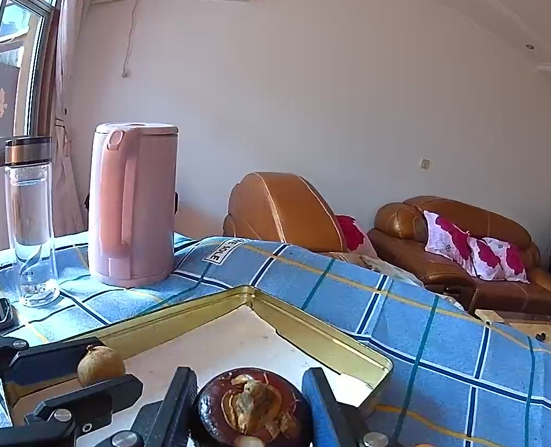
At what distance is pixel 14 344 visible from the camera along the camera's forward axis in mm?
112

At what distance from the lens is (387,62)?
2.433m

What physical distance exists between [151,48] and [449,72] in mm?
2484

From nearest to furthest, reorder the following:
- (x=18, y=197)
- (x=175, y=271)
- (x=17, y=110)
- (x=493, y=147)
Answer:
1. (x=18, y=197)
2. (x=175, y=271)
3. (x=17, y=110)
4. (x=493, y=147)

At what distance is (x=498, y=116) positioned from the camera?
2.692 m

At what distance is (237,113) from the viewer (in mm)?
2366

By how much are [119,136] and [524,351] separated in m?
0.544

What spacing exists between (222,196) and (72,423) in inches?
96.31

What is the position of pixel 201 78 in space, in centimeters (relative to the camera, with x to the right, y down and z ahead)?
(-51.1, -109.7, 225.7)

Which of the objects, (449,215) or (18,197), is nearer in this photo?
(18,197)

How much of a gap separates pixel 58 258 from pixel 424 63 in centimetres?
301.6

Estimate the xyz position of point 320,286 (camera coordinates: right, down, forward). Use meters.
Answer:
(0.059, 0.081, 0.420)

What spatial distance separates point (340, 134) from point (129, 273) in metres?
2.351

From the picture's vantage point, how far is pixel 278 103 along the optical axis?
94.33 inches

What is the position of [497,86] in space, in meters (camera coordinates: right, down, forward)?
(2.235, -1.520, 2.615)

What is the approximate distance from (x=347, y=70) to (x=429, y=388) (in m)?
2.575

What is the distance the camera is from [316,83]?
2400 mm

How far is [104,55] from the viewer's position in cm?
206.0

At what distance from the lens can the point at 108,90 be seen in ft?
7.027

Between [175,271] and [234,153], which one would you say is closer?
[175,271]

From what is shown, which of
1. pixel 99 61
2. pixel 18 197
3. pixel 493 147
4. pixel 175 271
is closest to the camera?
pixel 18 197

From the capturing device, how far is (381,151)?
2.607 m

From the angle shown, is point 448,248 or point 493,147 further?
point 493,147
